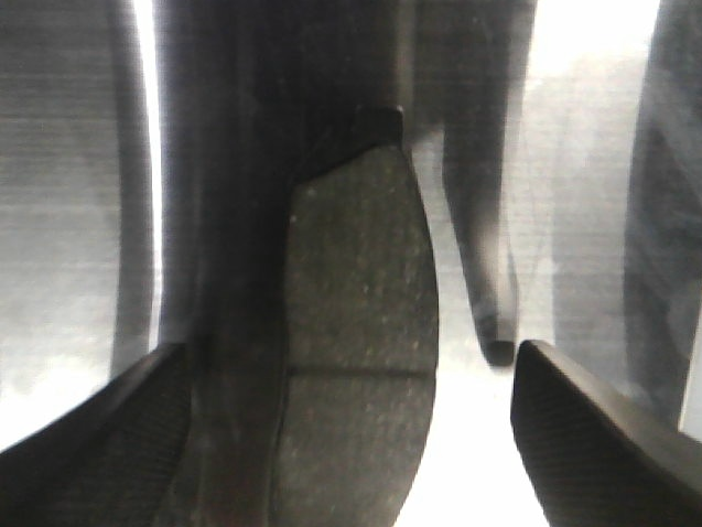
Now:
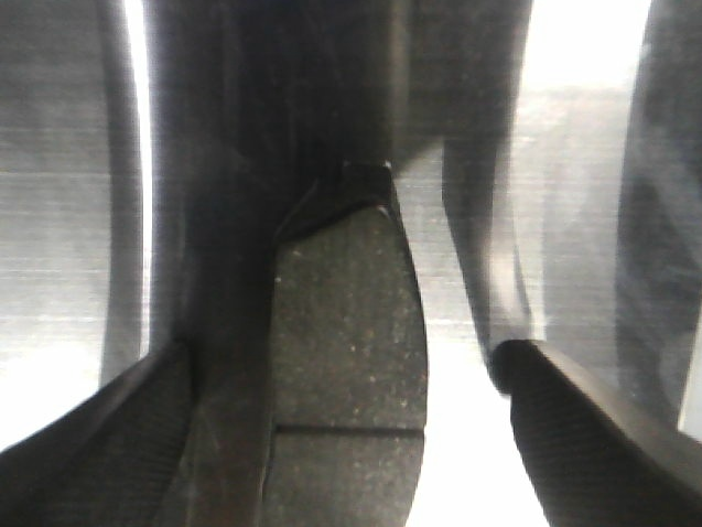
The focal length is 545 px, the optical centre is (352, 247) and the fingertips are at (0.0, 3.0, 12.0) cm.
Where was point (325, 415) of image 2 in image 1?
[338, 356]
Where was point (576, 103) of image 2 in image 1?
[585, 46]
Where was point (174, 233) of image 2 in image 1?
[187, 179]
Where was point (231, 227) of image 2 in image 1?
[245, 174]
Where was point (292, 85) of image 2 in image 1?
[306, 30]
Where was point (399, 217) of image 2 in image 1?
[410, 162]
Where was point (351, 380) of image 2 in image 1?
[363, 321]
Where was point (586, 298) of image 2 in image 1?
[595, 244]
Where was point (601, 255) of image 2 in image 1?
[609, 200]
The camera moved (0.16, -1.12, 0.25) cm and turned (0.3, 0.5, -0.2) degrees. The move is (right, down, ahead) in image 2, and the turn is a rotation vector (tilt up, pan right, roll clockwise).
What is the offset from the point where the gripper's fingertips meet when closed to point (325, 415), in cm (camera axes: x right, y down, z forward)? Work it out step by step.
Match in image 1: (338, 356)
Lens distortion: small
With the camera's turn undone = (338, 356) rotated by (-0.3, -0.5, 0.2) degrees = (333, 359)
Parallax in y = 359 - 415 = -56 px
Pixels from centre = 359 - 247 = 112 px
Depth = (focal length · move down - pixels from centre · move ahead) / parallax = (545 · (-1.12) - 112 · 0.25) / (-56) = (-610.4 - 28) / (-56) = -638.4 / (-56) = 11.4 cm
Right of the camera = (x - centre x) · depth / focal length = (325 - 352) · 11.4 / 545 = -0.6 cm
Down from the camera = (y - centre y) · depth / focal length = (415 - 247) · 11.4 / 545 = 3.5 cm
Offset = (right, down, depth) - fingertips = (-0.6, 3.5, 11.4) - (0.0, 3.0, 12.0) = (-0.6, 0.5, -0.6) cm
Between the fingers? yes
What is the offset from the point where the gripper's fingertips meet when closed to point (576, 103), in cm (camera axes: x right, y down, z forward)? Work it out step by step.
Match in image 1: (585, 46)
Lens distortion: small
With the camera's turn undone = (585, 46) rotated by (-0.3, -0.5, 0.2) degrees = (580, 51)
Parallax in y = 51 - 103 = -52 px
Pixels from centre = 51 - 247 = -196 px
Depth = (focal length · move down - pixels from centre · move ahead) / parallax = (545 · (-1.12) - (-196) · 0.25) / (-52) = (-610.4 - (-49)) / (-52) = -561.4 / (-52) = 10.8 cm
Right of the camera = (x - centre x) · depth / focal length = (576 - 352) · 10.8 / 545 = 4.4 cm
Down from the camera = (y - centre y) · depth / focal length = (103 - 247) · 10.8 / 545 = -2.9 cm
Offset = (right, down, depth) - fingertips = (4.4, -2.9, 10.8) - (0.0, 3.0, 12.0) = (4.4, -5.9, -1.2) cm
Between the fingers? no
